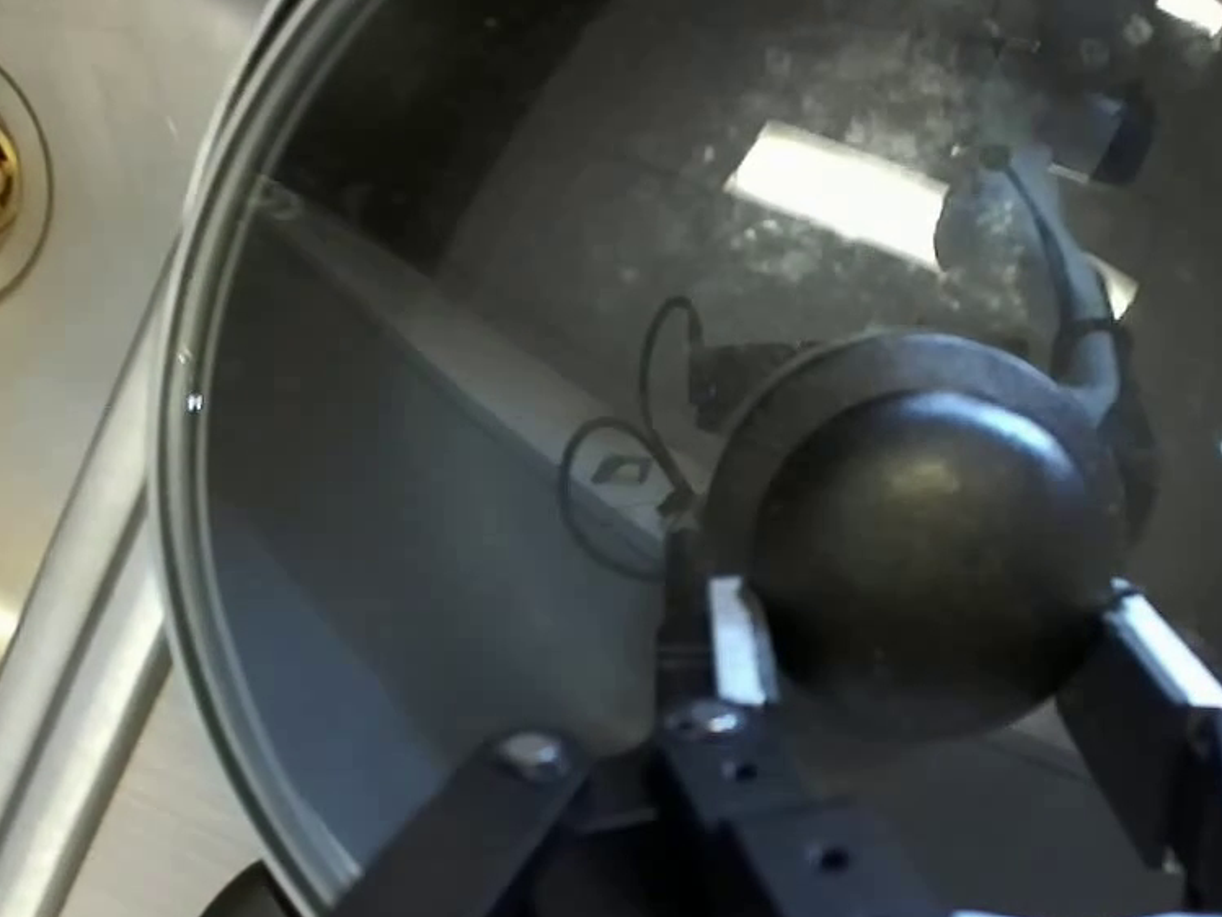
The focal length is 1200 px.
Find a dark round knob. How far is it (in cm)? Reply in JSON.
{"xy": [934, 534], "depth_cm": 15.3}
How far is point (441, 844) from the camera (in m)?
0.104
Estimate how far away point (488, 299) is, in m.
0.208
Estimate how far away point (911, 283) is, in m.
0.200
